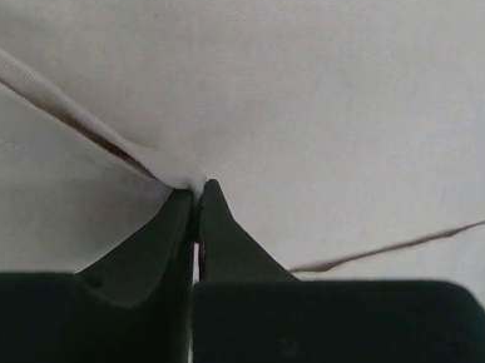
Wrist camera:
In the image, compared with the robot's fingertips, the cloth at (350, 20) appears higher.
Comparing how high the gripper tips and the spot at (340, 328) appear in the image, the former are higher.
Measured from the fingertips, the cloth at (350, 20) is 8.4 centimetres away.
